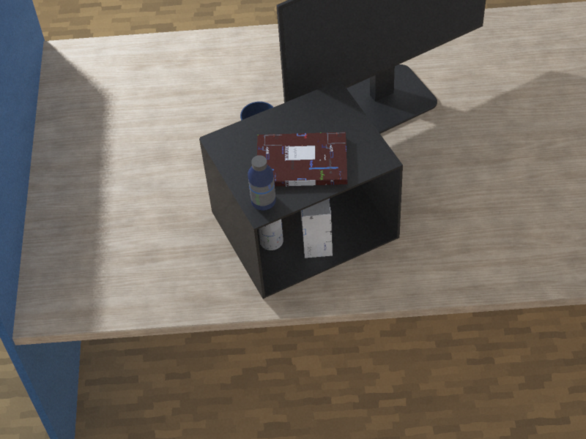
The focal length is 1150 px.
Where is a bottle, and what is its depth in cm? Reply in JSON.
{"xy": [261, 184], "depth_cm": 229.9}
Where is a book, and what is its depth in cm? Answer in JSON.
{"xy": [305, 158], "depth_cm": 242.5}
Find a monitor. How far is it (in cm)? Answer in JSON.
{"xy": [369, 49], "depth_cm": 269.8}
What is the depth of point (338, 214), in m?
2.676
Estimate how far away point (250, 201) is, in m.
2.384
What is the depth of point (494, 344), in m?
3.212
